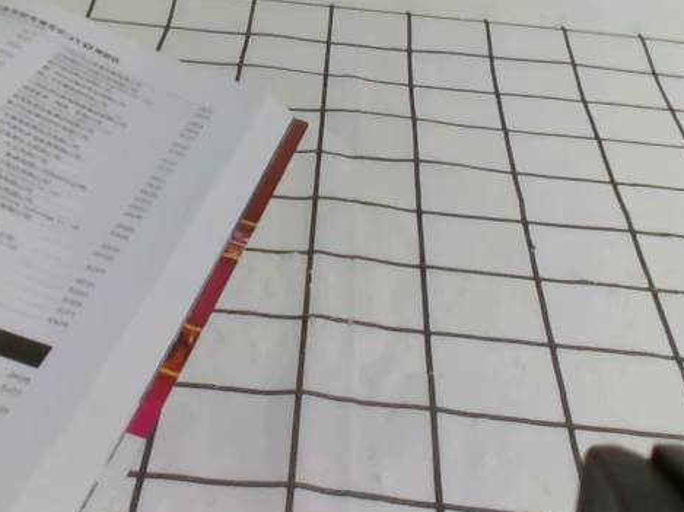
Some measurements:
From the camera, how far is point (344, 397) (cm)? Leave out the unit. 31.8
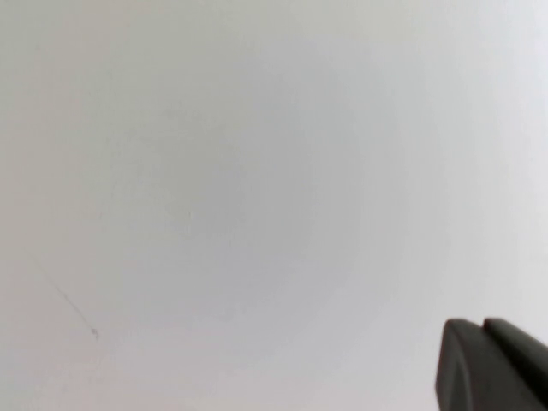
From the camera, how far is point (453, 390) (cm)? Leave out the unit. 10.7
